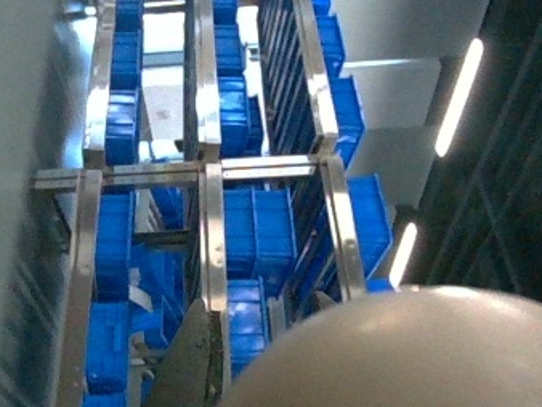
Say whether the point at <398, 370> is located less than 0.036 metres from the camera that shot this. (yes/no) no
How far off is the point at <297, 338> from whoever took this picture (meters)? 0.084 metres
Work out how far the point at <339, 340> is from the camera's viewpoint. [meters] 0.081 metres
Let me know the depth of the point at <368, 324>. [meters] 0.082 metres
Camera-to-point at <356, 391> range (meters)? 0.075 metres
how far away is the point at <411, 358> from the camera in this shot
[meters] 0.077 metres
